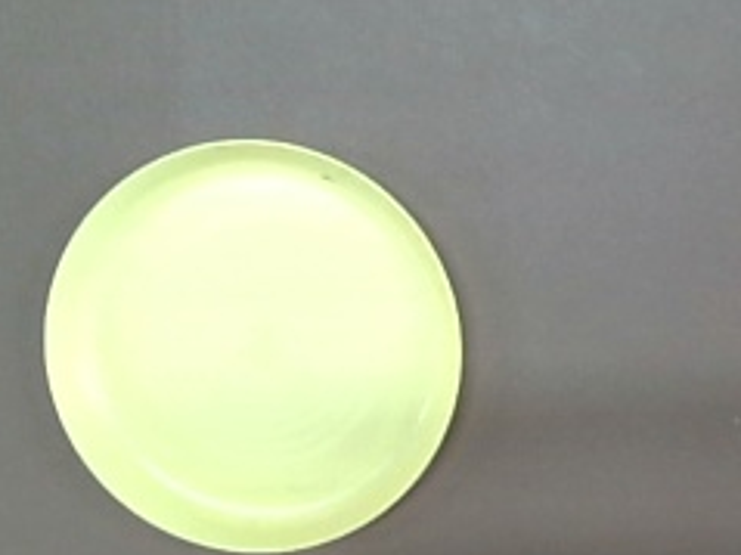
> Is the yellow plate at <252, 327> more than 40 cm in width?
No.
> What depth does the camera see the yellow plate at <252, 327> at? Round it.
Roughly 55 cm.
